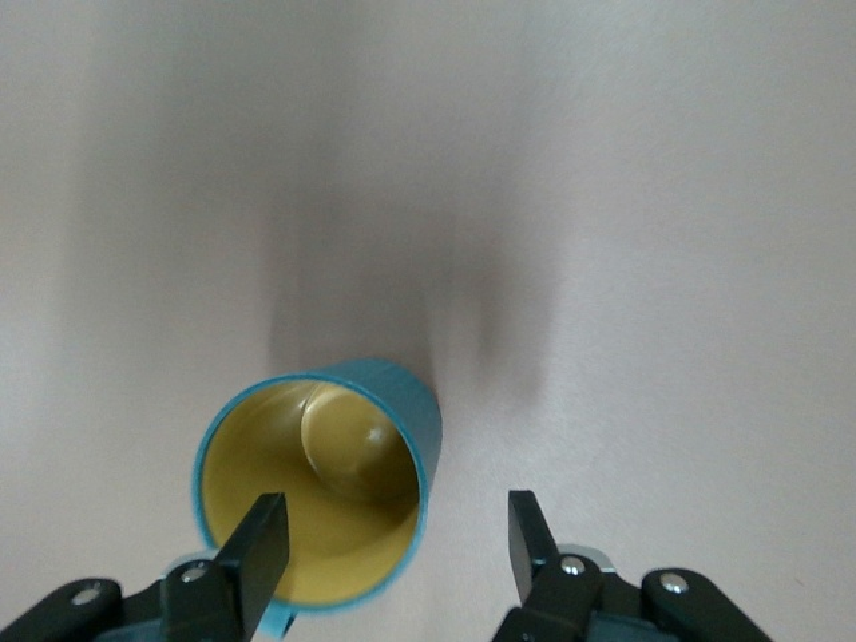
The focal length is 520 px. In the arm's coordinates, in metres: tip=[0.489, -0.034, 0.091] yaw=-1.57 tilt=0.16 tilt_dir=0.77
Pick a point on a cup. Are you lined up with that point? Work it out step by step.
Cup: at (343, 435)
Going straight down, the gripper lands at: (429, 442)
Gap right in the image ≈ -0.041 m
Gap up in the image ≈ 0.006 m
Image right, in the arm's axes = (cos(yaw), sin(yaw)) = (cos(-1.57), sin(-1.57)) = (0.001, -1.000)
Image up, in the arm's axes = (-sin(yaw), cos(yaw)) = (1.000, 0.001)
Move = gap right × image right + gap up × image up = -0.041 × (0.001, -1.000) + 0.006 × (1.000, 0.001) = (0.006, 0.041) m
New position = tip + move = (0.489, -0.034) + (0.006, 0.041) = (0.495, 0.007) m
Length of the move = √(0.006² + 0.041²) = 0.041 m
Lined up (within 0.02 m)? 0.041 ≥ 0.02, so no
